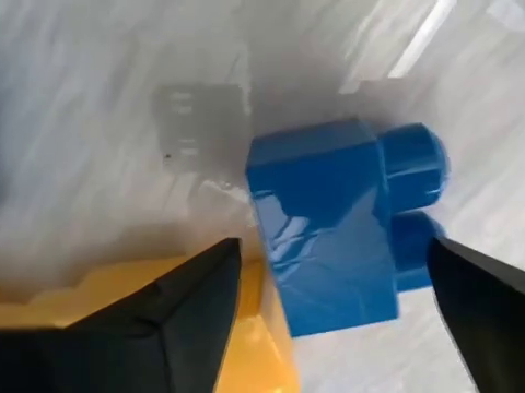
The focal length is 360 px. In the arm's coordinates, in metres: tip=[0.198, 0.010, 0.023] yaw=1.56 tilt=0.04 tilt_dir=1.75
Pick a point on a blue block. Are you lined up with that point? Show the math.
Blue block: pixel (326, 240)
Going straight down, the gripper lands at: (332, 257)
Gap right in the picture ~ -0.003 m
Gap up in the picture ~ 0.009 m
Picture right, in the arm's axes = (cos(yaw), sin(yaw)) = (cos(1.56), sin(1.56)) = (0.011, 1.000)
Picture up, in the arm's axes = (-sin(yaw), cos(yaw)) = (-1.000, 0.011)
Move = gap right * picture right + gap up * picture up = -0.003 * (0.011, 1.000) + 0.009 * (-1.000, 0.011) = (-0.009, -0.003) m
Goal = tip + move = (0.198, 0.010) + (-0.009, -0.003) = (0.189, 0.007) m
Distance to move = sqrt((-0.009)**2 + (-0.003)**2) = 0.009 m
Lined up (within 0.02 m)? 0.009 < 0.02, so yes
